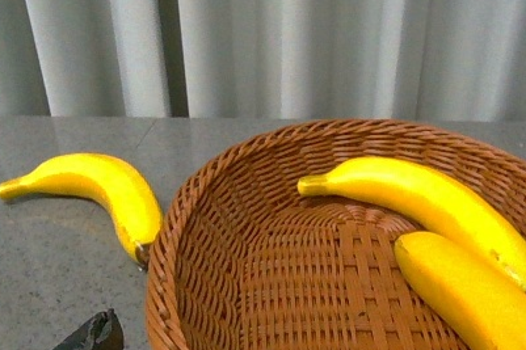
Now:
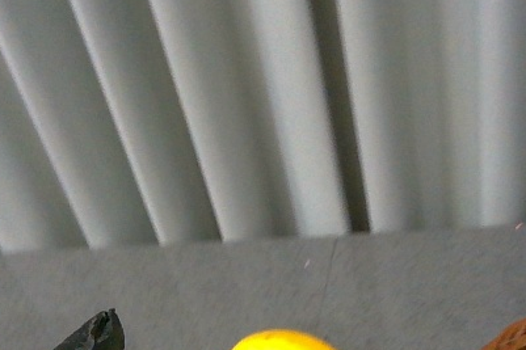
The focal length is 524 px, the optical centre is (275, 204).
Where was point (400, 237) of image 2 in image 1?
[211, 121]
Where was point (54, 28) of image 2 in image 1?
out of view
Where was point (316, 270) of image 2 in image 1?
[133, 137]
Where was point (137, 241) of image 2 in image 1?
out of view
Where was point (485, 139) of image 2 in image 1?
[284, 34]
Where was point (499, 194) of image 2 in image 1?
[293, 87]
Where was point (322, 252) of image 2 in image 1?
[141, 127]
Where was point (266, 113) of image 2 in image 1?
out of view
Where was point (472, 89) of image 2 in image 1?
out of view
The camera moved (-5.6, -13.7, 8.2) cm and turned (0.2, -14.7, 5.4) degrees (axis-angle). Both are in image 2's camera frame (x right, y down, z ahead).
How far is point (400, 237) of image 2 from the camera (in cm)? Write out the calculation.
In image 1: (211, 121)
Lens distortion: small
Corrected for the turn = (211, 121) rotated by (-0.2, 14.7, -5.4) degrees = (339, 123)
Disparity in y = 123 - 237 = -114 px
Pixels from centre = 123 - 204 = -81 px
Depth = (focal length * move down - pixels from centre * move ahead) / disparity = (524 * (-13.7) - (-81) * 8.2) / (-114) = (-7178.8 - (-664.2)) / (-114) = -6514.6 / (-114) = 57.1 cm
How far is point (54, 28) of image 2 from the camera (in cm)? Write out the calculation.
In image 1: out of view, so can't triangulate
Estimated depth ~ 54.5 cm
